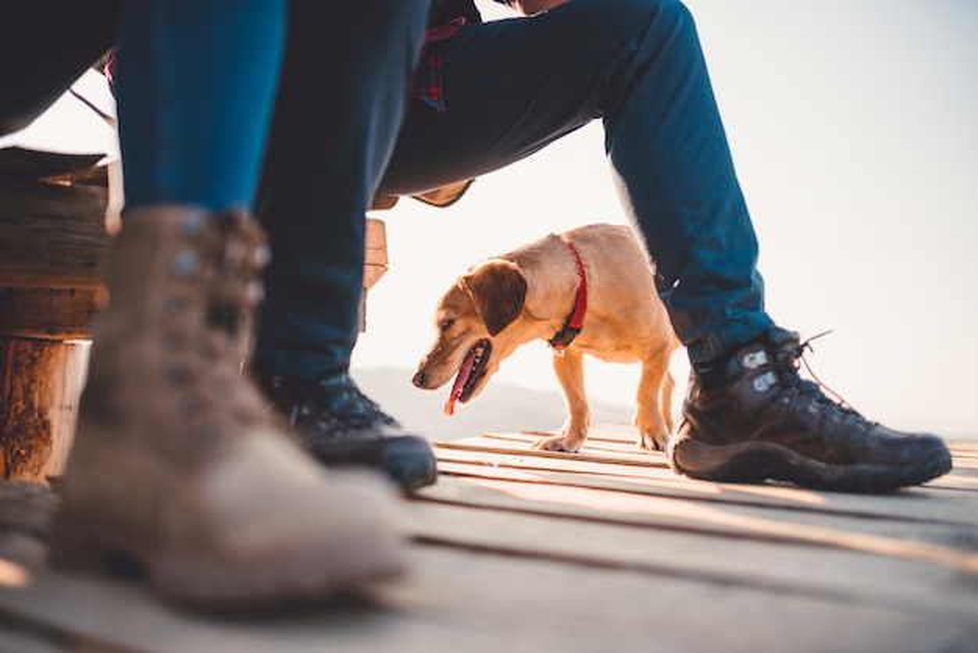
<question>Compute the norm of the vector from the tan dog seen at (556, 306) to the hiking boot seen at (203, 438).
Options: 670 mm | 959 mm | 1373 mm</question>
<answer>959 mm</answer>
<question>What is the length of the hiking boot seen at (203, 438) at its widest or tallest, whichever is longer?
Options: 171 mm | 451 mm | 278 mm</question>
<answer>278 mm</answer>
<question>From where this photo was taken, how far away is the tan dog seen at (556, 306)?
Options: 962 mm | 1618 mm</question>
<answer>1618 mm</answer>
